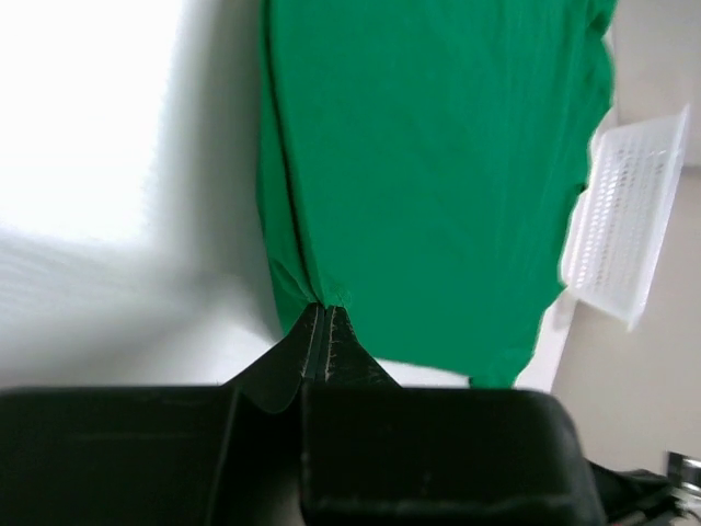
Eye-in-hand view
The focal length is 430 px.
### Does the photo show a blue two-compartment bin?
No

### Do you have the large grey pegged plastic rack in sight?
No

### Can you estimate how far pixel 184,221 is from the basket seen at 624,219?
28 inches

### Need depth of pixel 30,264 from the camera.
5 inches

